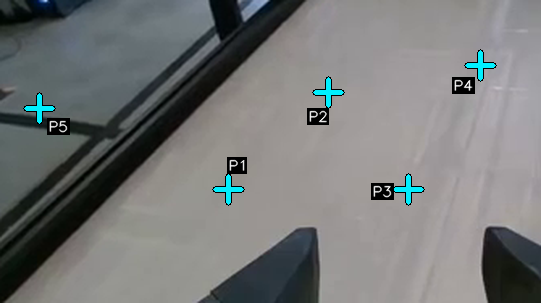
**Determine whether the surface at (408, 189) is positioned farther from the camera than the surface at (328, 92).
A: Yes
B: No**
B

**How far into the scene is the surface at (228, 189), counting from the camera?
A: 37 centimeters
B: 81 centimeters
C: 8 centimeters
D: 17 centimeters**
A

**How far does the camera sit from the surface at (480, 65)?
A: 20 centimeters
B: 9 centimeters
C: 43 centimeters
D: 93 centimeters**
C

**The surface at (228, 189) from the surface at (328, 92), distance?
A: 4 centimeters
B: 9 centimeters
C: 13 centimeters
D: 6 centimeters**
C

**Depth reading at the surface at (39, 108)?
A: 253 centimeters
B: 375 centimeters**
A

